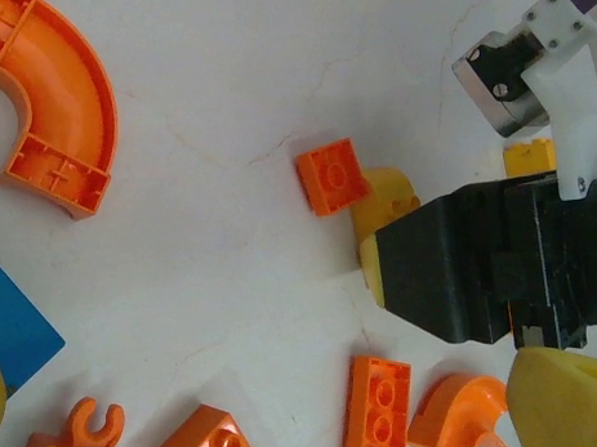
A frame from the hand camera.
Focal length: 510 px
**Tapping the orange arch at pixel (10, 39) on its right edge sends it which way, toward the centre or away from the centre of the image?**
Away from the centre.

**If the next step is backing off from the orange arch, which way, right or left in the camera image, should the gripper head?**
Right.

